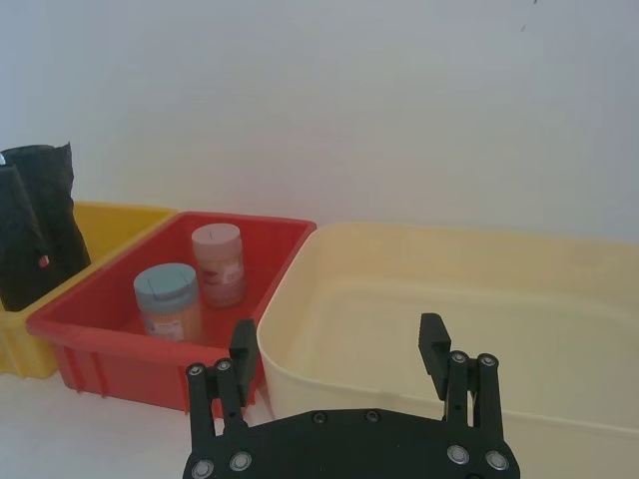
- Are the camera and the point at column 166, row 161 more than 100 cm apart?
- no
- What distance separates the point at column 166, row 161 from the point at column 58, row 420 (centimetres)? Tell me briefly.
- Roughly 36.4 cm.
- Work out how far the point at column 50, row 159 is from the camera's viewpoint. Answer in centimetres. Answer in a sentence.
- It's about 39.8 cm away.
